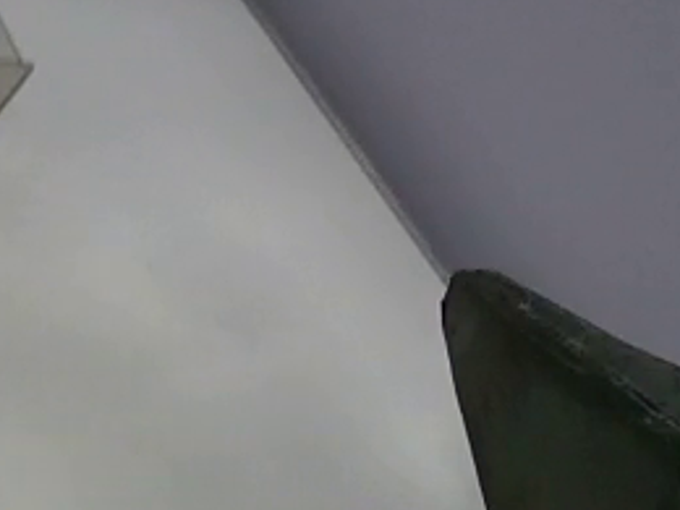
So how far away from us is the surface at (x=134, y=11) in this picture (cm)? 79.1 cm.
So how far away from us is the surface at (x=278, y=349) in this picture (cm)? 67.3 cm.
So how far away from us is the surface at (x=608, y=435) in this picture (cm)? 10.2 cm.
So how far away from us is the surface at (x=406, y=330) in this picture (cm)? 79.3 cm.
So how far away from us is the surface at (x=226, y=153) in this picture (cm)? 76.3 cm.
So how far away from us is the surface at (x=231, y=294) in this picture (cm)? 67.0 cm.
